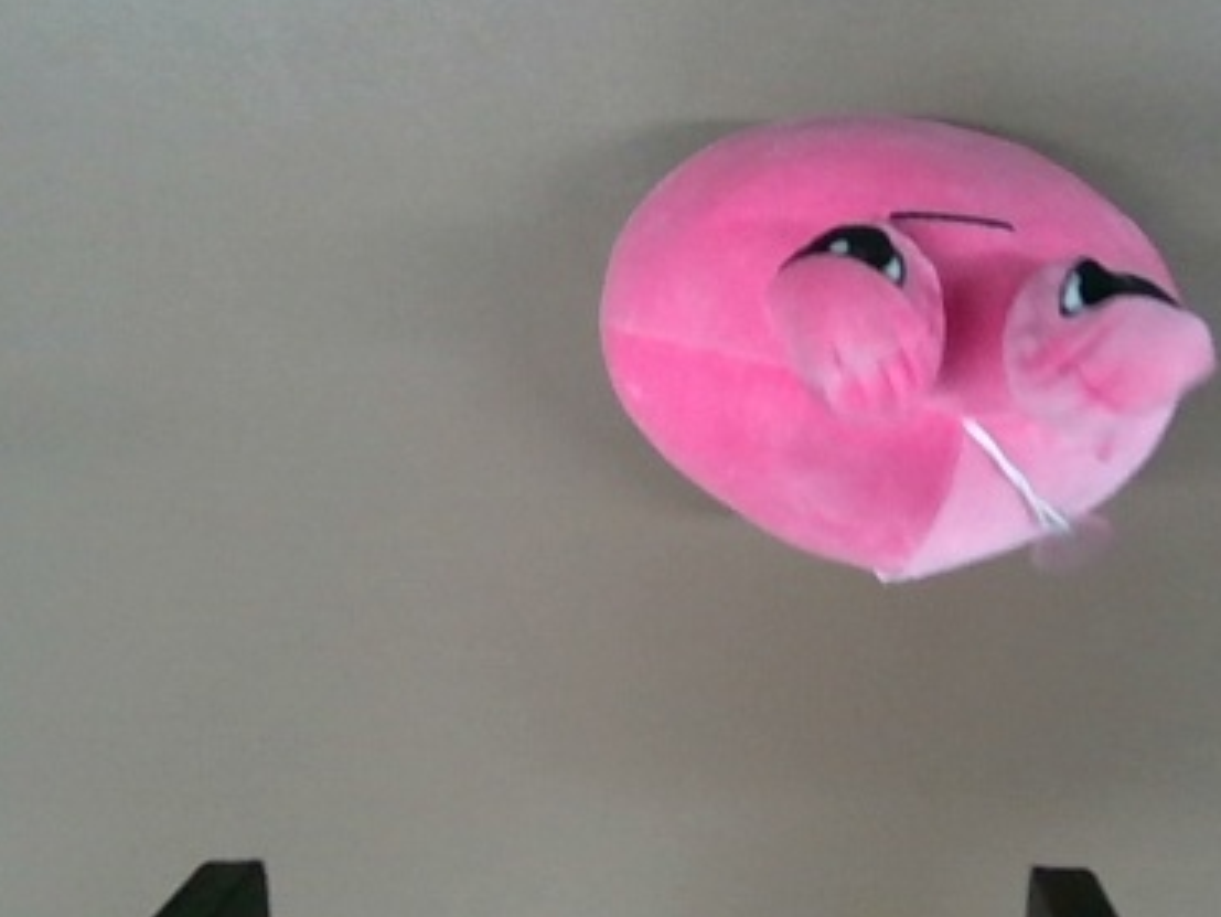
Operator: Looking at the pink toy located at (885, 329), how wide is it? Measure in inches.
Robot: Approximately 7in.
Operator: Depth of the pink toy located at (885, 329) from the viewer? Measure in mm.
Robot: The depth is 298mm.
